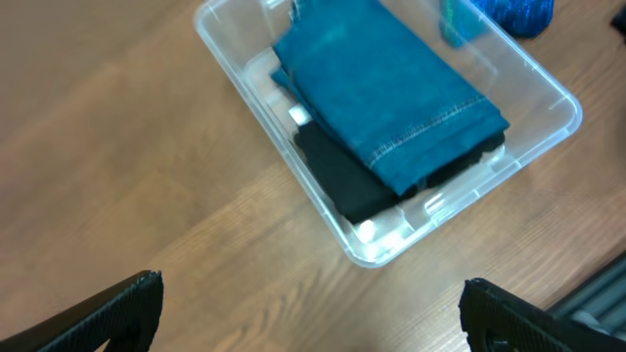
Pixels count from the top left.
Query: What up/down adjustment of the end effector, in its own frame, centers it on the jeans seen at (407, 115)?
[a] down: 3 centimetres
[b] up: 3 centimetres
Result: [a] down: 3 centimetres
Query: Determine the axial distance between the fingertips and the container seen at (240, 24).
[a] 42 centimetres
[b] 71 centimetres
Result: [a] 42 centimetres
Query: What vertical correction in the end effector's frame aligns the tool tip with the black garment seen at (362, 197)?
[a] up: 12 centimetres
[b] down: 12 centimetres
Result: [b] down: 12 centimetres
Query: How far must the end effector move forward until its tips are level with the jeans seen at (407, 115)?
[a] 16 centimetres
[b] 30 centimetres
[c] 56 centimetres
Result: [b] 30 centimetres
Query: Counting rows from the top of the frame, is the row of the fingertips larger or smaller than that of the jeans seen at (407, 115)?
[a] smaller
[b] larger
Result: [b] larger
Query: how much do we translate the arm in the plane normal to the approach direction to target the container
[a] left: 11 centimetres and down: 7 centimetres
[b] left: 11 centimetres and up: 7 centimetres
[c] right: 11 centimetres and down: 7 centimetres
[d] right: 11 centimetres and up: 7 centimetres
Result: [b] left: 11 centimetres and up: 7 centimetres
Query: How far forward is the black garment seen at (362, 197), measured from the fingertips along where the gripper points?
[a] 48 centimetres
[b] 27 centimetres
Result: [b] 27 centimetres
